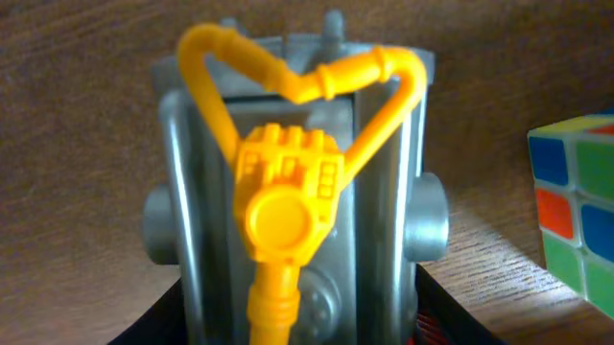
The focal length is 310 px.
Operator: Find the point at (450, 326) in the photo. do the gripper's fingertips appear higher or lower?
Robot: higher
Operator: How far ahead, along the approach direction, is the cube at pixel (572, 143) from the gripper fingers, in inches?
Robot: ~0.5in
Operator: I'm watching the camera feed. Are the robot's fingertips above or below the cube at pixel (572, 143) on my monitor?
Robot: below
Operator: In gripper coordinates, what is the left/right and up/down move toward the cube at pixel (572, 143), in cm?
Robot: right: 7.6cm, then up: 4.1cm
